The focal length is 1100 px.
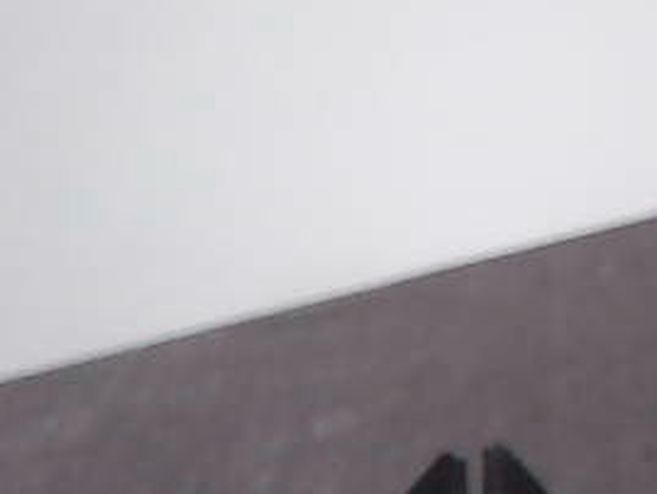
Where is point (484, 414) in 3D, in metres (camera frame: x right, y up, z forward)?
(0.081, -0.087, 0.569)

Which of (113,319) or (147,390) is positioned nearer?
(147,390)

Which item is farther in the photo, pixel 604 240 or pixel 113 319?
pixel 113 319

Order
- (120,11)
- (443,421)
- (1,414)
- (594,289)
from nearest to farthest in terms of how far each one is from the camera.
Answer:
1. (443,421)
2. (594,289)
3. (120,11)
4. (1,414)

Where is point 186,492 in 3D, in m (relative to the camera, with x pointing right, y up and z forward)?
(-0.073, -0.129, 0.599)

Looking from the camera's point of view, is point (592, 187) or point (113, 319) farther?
point (113, 319)

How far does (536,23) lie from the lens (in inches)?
27.07

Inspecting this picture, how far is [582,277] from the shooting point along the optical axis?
27.08 inches

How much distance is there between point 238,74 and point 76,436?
248mm

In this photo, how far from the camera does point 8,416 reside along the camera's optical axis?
778mm

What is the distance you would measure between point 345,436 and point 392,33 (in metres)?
0.262

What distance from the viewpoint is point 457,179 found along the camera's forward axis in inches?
29.06

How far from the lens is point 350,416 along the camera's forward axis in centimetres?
61.6

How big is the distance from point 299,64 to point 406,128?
0.265 ft

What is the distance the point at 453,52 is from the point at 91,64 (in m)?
0.233

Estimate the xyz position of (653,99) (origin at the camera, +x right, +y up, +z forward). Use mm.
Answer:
(210, 96, 697)

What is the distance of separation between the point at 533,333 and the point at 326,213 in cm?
18.9

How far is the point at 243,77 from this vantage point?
72.8 cm

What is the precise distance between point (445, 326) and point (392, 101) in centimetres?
15.2

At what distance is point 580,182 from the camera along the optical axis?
28.61 inches

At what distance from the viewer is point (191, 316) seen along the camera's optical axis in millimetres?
809

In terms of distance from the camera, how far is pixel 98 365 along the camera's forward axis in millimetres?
814

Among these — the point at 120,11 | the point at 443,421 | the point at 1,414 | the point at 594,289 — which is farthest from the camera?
the point at 1,414
